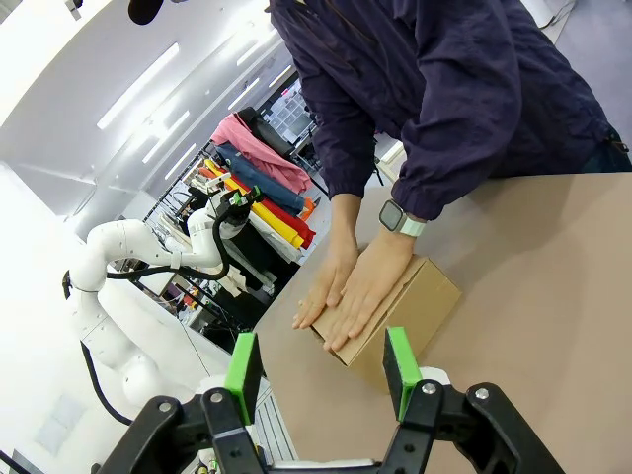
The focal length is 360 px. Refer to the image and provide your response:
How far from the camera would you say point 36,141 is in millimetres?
1956

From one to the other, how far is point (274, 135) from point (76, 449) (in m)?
2.273

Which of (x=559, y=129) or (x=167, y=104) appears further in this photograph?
(x=167, y=104)

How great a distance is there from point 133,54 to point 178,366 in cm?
245.6

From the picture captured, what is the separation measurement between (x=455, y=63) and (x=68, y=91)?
2.637 m

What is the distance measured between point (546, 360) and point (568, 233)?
0.176m

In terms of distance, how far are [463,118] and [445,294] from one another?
238 millimetres

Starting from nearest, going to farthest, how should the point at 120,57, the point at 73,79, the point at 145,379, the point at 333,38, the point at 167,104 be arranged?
the point at 333,38, the point at 145,379, the point at 73,79, the point at 120,57, the point at 167,104

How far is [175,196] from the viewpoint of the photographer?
2122 mm

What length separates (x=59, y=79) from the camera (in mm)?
1736

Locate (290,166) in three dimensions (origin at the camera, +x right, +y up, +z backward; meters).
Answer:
(-0.166, 0.501, -2.215)

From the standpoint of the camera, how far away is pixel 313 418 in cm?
55.9

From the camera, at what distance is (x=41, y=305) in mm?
1499

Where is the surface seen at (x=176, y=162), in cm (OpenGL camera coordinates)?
(-278.4, 164.5, -656.6)

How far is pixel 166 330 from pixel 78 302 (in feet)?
4.049

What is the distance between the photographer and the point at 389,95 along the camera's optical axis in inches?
24.24

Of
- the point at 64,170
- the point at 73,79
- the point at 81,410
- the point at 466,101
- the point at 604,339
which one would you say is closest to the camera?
the point at 604,339

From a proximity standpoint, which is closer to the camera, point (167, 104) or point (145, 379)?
point (145, 379)

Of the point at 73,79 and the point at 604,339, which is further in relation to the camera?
the point at 73,79

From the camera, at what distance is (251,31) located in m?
4.402

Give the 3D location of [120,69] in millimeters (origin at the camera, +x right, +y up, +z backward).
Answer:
(-1634, 1467, -2411)

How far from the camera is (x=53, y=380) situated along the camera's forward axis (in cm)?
142.9

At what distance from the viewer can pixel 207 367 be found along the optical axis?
1.911 m
